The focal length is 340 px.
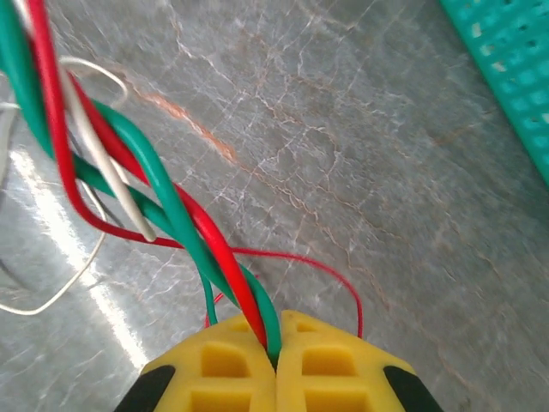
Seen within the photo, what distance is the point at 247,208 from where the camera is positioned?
0.555 ft

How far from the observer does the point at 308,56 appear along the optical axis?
17.5 centimetres

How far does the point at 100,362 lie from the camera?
0.160 metres

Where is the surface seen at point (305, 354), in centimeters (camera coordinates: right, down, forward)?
(0.6, 3.2, 7.0)

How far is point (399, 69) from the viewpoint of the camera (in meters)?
0.179

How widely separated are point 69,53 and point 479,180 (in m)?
0.223

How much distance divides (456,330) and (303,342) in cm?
14.2

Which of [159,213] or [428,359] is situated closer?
[159,213]

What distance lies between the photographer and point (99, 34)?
0.166 m

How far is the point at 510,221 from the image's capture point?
0.595ft

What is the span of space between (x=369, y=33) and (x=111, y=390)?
0.733 feet

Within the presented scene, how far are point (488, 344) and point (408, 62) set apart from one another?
0.517ft

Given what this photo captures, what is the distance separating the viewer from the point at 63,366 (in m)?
0.158

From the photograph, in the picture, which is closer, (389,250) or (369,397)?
(369,397)

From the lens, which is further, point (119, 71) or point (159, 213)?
point (119, 71)

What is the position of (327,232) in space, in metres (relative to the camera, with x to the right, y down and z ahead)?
(0.025, 0.015, 0.172)

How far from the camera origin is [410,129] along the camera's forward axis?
179mm
